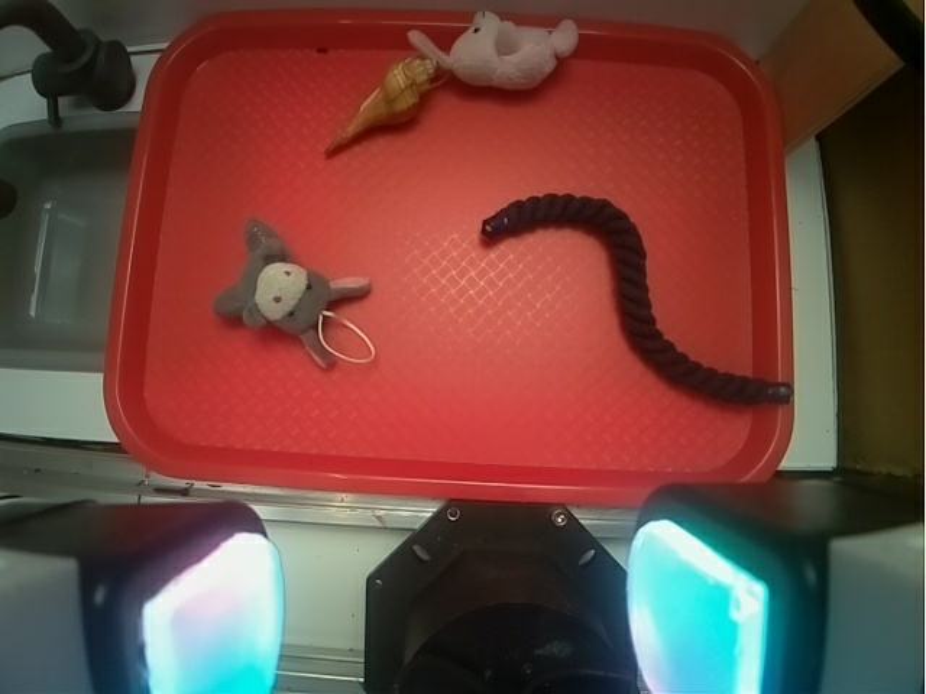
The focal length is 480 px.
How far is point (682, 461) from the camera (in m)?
0.28
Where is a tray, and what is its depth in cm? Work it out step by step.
Location: (450, 454)
Edge pixels: (123, 238), (787, 273)
Span in the image = √((787 − 123)² + (273 − 238)²) = 665 px
Real span ≈ 41.4 cm
Distance from the camera = focal length × real span / span in the image = 480 × 41.4 / 665 = 29.9 cm
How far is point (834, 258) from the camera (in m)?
0.29
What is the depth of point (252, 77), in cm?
30.9
